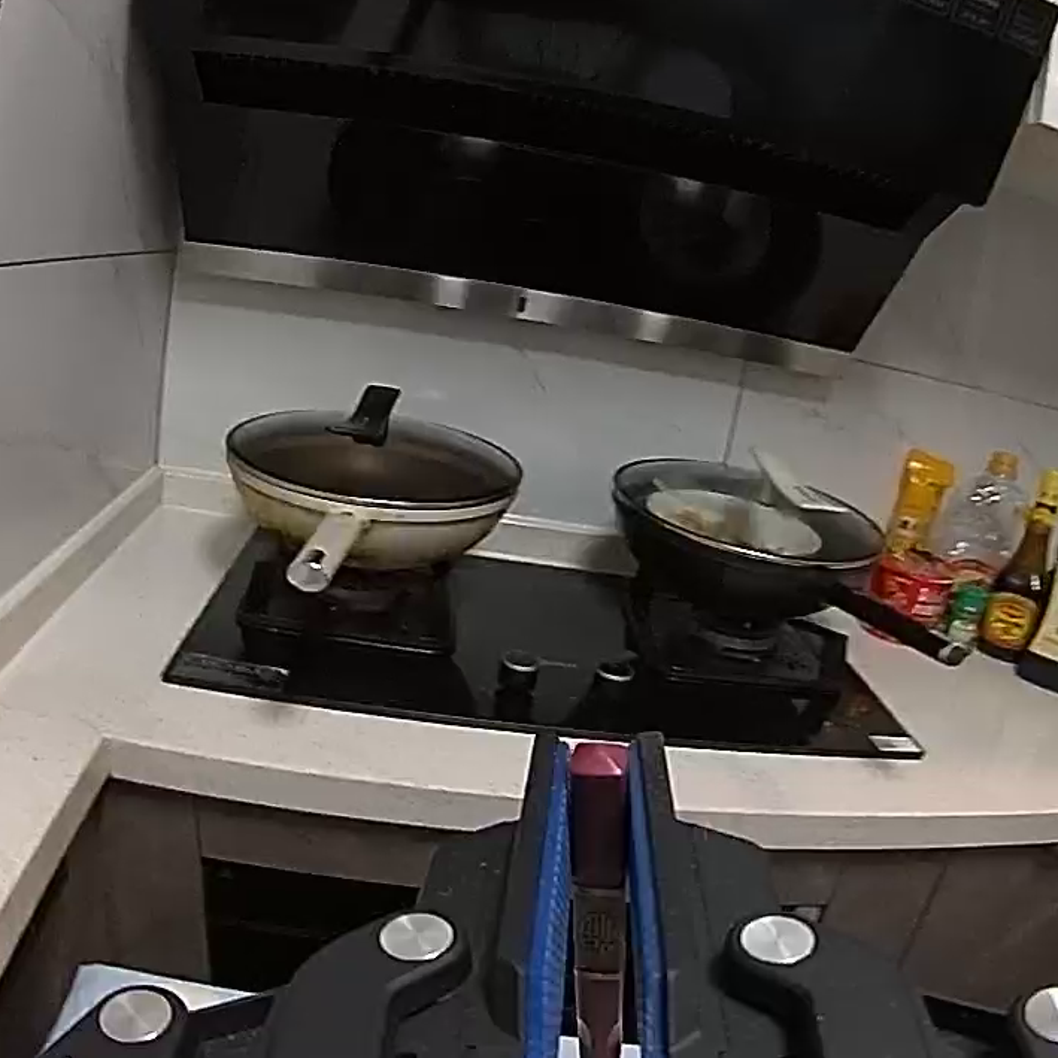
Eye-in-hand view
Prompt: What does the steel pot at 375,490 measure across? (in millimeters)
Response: 176 millimeters

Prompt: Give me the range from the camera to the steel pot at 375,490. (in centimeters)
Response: 88.1 centimeters

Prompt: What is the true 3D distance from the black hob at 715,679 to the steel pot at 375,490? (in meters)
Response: 0.412 meters

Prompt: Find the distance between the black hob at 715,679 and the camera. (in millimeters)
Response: 979 millimeters

